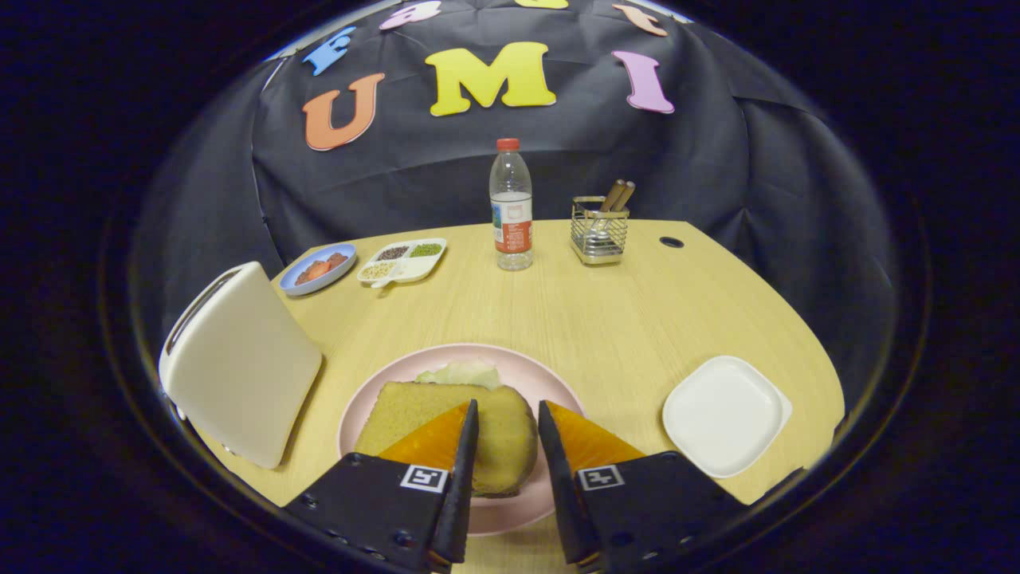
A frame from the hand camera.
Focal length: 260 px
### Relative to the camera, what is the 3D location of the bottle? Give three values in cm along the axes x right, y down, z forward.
(-1.3, -18.5, 32.2)

